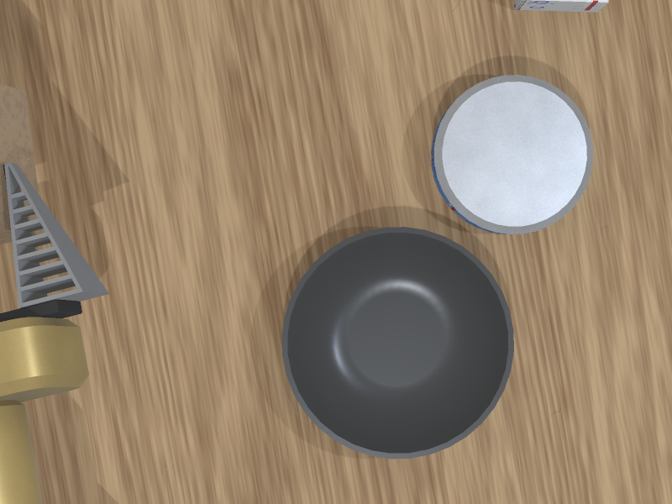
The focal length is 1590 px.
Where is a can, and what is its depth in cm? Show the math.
Pixel: (511, 154)
Edge pixels: (431, 154), (592, 154)
Apparent span = 592 - 431 = 161 px
Physical span ~ 8.6 cm
Depth = focal length * physical span / apparent span = 1590 * 8.6 / 161 = 84.9 cm
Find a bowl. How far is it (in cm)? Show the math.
Pixel: (397, 343)
Edge pixels: (282, 342), (513, 342)
Apparent span = 513 - 282 = 231 px
Physical span ~ 12.3 cm
Depth = focal length * physical span / apparent span = 1590 * 12.3 / 231 = 84.7 cm
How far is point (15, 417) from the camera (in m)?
0.727
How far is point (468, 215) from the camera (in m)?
0.844
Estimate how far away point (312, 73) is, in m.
0.876
